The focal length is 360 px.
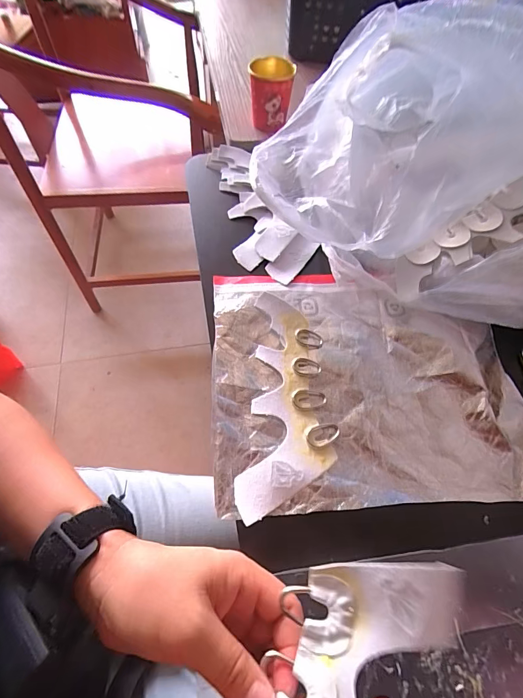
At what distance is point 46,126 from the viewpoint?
1.005m

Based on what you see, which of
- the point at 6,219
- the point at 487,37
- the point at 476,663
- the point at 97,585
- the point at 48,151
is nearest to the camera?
the point at 97,585

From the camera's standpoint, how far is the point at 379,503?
0.950 ft

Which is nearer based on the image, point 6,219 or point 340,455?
point 340,455

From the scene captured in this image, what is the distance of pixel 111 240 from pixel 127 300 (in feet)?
1.040

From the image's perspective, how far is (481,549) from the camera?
268mm

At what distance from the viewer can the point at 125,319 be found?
1.263m

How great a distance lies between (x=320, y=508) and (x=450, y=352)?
209mm

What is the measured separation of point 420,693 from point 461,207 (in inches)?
15.79

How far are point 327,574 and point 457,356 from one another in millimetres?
262

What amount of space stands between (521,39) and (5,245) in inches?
65.40

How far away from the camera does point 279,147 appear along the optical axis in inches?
16.57

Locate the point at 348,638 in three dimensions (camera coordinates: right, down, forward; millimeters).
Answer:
(45, 148, 183)

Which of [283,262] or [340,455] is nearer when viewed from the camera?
[340,455]

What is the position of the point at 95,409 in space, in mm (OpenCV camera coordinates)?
(-519, 188, 1117)

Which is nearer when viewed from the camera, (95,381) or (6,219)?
(95,381)

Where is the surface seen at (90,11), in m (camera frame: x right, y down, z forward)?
(-0.776, -1.531, 1.627)

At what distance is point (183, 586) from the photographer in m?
0.184

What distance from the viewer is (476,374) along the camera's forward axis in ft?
1.158

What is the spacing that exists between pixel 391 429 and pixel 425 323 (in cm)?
13.1

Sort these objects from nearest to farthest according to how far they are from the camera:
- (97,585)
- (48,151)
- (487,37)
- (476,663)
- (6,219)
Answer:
(97,585), (476,663), (487,37), (48,151), (6,219)

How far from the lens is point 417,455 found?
31.8cm

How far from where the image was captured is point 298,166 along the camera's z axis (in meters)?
0.430
